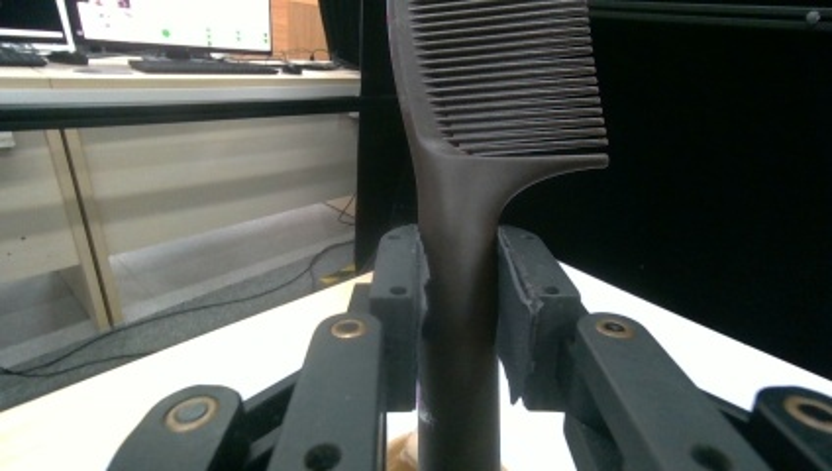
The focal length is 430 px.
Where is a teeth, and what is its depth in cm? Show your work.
Location: (503, 52)
Endpoints: (425, 83), (593, 64)
Size in pixels = √((593 − 425)² + (83 − 64)²) = 169 px
Real size ≈ 3.7 cm
Depth = focal length × real size ÷ size in pixels = 430 × 3.7 ÷ 169 = 9.4 cm
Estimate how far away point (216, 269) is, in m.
1.610
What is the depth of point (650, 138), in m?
0.879
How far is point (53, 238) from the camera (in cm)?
108.3
